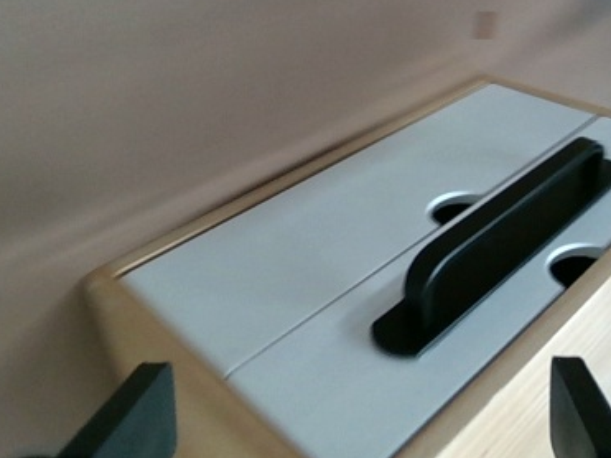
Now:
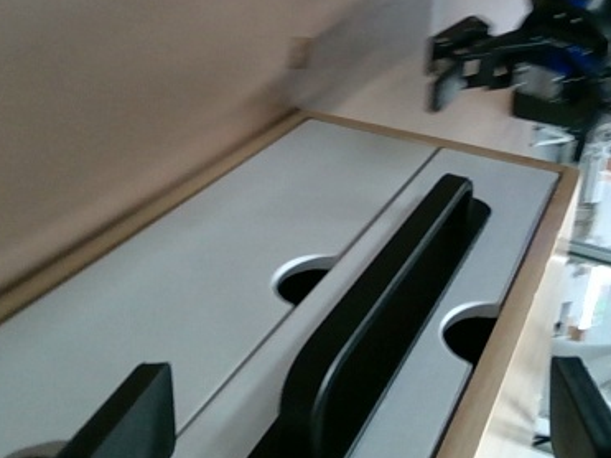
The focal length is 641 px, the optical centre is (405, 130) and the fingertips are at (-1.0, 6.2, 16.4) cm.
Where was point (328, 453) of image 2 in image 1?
[435, 323]
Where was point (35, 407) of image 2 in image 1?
[261, 264]
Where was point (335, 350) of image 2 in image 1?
[445, 253]
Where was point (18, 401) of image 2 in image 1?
[253, 259]
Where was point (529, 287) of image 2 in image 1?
out of view
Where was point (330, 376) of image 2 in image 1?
[438, 270]
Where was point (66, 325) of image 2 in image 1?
[287, 217]
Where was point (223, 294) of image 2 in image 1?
[391, 210]
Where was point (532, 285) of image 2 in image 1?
out of view
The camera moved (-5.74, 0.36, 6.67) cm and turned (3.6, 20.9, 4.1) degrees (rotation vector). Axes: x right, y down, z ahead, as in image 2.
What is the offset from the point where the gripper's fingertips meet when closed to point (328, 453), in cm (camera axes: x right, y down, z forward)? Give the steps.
Match in image 1: (435, 323)
Lens distortion: small
Corrected for the turn = (435, 323) rotated by (-3.6, -20.9, -4.1) degrees = (209, 385)
Disparity in x = 209 - 328 = -119 px
Pixels from centre = 209 - 405 = -196 px
Depth = (focal length * move right - pixels from centre * move ahead) / disparity = (641 * (-5.74) - (-196) * 6.67) / (-119) = (-3679.34 - (-1307.32)) / (-119) = -2372.02 / (-119) = 19.9 cm
Right of the camera = (x - centre x) * depth / focal length = (328 - 405) * 19.9 / 641 = -2.4 cm
Down from the camera = (y - centre y) * depth / focal length = (453 - 130) * 19.9 / 641 = 10.0 cm
Offset = (right, down, depth) - fingertips = (-2.4, 10.0, 19.9) - (-1.0, 6.2, 16.4) = (-1.4, 3.8, 3.5) cm
If I closed now, would that point be between the fingertips? no
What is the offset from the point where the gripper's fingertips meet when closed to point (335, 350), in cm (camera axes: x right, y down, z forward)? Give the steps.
Match in image 1: (445, 253)
Lens distortion: small
Corrected for the turn = (445, 253) rotated by (-3.6, -20.9, -4.1) degrees = (215, 307)
Disparity in x = 215 - 335 = -120 px
Pixels from centre = 215 - 405 = -190 px
Depth = (focal length * move right - pixels from centre * move ahead) / disparity = (641 * (-5.74) - (-190) * 6.67) / (-120) = (-3679.34 - (-1267.3)) / (-120) = -2412.04 / (-120) = 20.1 cm
Right of the camera = (x - centre x) * depth / focal length = (335 - 405) * 20.1 / 641 = -2.2 cm
Down from the camera = (y - centre y) * depth / focal length = (350 - 130) * 20.1 / 641 = 6.9 cm
Offset = (right, down, depth) - fingertips = (-2.2, 6.9, 20.1) - (-1.0, 6.2, 16.4) = (-1.2, 0.7, 3.7) cm
If I closed now, would that point be between the fingertips? no
